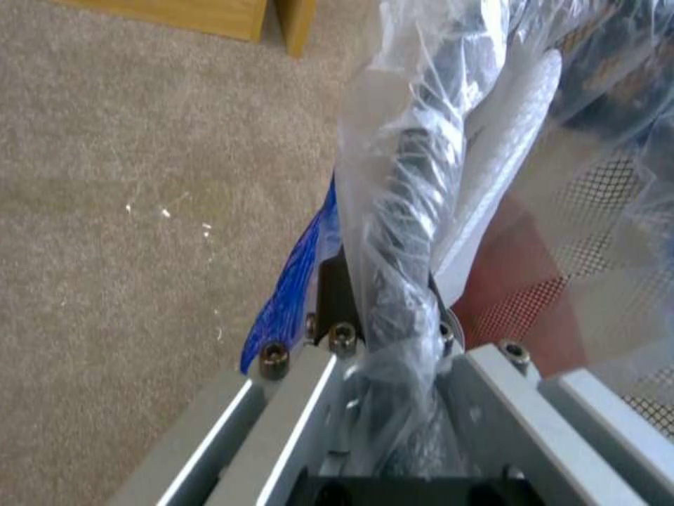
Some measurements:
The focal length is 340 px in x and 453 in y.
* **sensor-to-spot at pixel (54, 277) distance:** 35 cm
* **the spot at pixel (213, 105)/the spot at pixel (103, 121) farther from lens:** The spot at pixel (213, 105)
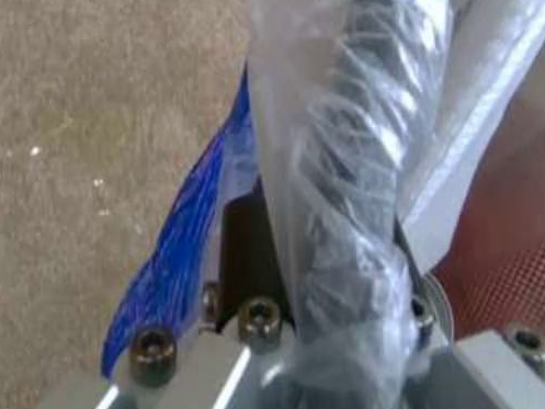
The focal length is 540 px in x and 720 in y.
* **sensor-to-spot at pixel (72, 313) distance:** 40 cm
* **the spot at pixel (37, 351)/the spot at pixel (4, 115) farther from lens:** The spot at pixel (4, 115)
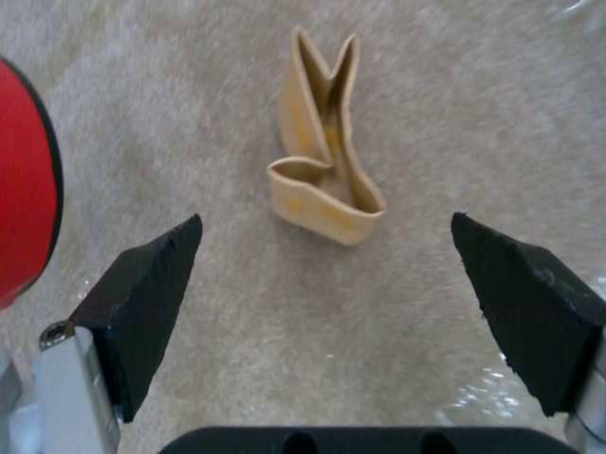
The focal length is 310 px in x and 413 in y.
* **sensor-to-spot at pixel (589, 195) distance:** 25 cm
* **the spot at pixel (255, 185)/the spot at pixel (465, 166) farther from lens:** The spot at pixel (255, 185)
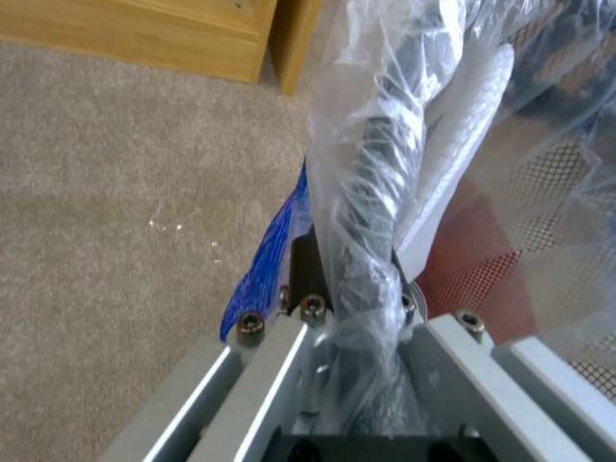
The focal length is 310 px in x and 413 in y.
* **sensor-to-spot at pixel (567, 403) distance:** 7 cm
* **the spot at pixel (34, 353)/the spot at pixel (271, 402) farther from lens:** The spot at pixel (34, 353)
